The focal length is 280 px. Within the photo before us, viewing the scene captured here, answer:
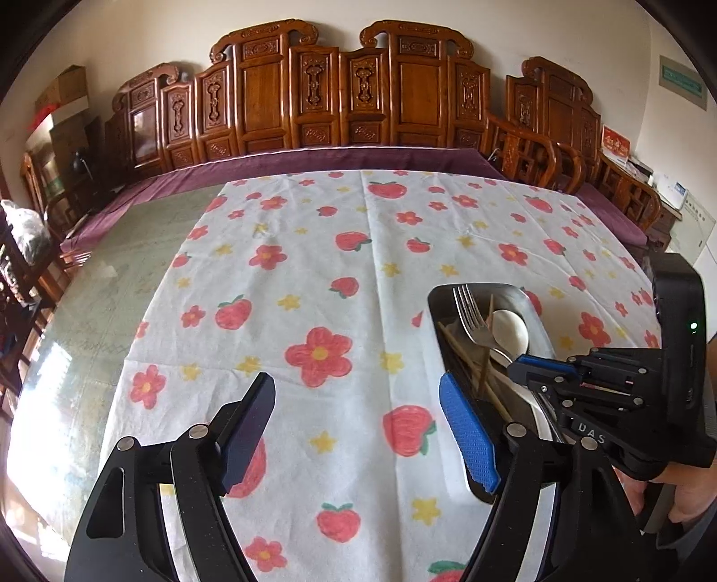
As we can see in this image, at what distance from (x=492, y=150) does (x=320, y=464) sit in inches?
52.22

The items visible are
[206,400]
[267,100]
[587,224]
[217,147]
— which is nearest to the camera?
[206,400]

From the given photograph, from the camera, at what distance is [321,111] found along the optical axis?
1.00 metres

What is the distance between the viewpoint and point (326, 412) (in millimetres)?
242

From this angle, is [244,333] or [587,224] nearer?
[244,333]

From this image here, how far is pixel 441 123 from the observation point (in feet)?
3.38

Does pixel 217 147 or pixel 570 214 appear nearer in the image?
pixel 570 214

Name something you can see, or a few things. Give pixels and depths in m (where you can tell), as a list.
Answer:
- tray (529, 311): 0.259 m
- glass-topped table (135, 251)
- flowered tablecloth (314, 269): 0.369 m
- fork (471, 318): 0.266 m

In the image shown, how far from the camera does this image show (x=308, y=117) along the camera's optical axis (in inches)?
39.85

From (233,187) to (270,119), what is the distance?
2.370 ft

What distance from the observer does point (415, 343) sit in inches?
11.50

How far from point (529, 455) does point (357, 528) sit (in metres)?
0.18

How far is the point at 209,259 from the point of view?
390 mm

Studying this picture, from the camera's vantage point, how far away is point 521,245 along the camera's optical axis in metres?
0.42

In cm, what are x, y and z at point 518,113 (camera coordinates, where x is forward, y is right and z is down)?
(95.8, 80.7, -96.2)

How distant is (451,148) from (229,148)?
1061 millimetres

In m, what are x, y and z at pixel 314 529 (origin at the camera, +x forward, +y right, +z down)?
(0.168, -0.036, 0.185)

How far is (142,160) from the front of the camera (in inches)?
40.30
